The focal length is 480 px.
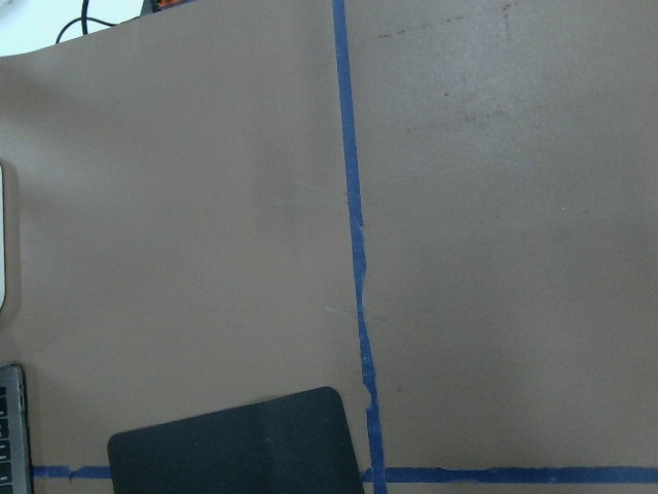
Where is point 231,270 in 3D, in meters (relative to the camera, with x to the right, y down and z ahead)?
(-0.080, 0.020, 0.386)

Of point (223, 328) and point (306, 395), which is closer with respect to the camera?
point (306, 395)

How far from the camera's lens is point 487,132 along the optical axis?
0.340 metres

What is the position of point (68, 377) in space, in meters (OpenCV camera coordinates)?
(-0.231, 0.116, 0.419)

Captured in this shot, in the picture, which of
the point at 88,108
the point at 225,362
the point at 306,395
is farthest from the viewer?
the point at 88,108

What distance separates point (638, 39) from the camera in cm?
31.8

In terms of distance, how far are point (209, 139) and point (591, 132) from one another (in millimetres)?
293

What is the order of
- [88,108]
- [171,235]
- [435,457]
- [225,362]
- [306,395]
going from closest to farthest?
1. [435,457]
2. [306,395]
3. [225,362]
4. [171,235]
5. [88,108]

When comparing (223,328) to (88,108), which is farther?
(88,108)

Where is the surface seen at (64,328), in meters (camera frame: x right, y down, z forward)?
(-0.239, 0.075, 0.427)

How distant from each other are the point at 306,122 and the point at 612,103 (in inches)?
8.56

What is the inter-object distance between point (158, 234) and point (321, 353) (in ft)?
0.578

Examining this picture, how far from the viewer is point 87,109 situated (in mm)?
450

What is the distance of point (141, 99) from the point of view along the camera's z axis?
1.419 feet

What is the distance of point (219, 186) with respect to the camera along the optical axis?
0.398m

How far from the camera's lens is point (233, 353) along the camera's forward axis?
37.6cm

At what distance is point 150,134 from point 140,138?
0.036 feet

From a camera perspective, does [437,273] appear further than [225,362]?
No

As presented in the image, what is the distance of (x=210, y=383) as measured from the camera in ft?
1.243

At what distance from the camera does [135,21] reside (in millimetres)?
446

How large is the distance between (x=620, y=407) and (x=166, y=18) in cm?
47.5

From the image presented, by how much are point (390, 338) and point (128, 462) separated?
242 mm

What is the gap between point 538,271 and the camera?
31.9 centimetres
